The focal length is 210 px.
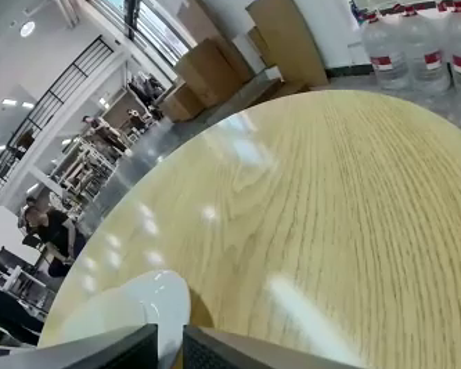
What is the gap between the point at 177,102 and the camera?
2.824 m

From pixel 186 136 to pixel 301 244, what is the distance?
247.8 centimetres

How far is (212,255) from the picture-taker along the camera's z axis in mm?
161

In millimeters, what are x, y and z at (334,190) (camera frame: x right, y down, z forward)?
(73, 2, 149)

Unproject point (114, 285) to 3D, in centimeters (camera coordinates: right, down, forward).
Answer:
(-13.1, 11.5, 19.7)

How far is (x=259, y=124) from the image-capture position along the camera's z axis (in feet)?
0.983

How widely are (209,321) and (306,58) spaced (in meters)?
2.368

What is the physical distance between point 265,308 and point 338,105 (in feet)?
0.715

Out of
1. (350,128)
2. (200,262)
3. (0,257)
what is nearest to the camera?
(200,262)

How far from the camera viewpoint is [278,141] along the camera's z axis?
23.8 centimetres

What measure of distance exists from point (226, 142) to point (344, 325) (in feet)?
0.883

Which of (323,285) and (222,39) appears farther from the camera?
(222,39)

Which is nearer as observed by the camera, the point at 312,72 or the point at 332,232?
the point at 332,232

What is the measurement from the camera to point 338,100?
0.236m

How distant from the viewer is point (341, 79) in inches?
74.18

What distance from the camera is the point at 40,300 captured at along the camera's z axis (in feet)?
5.679

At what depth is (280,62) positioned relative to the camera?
223.2cm
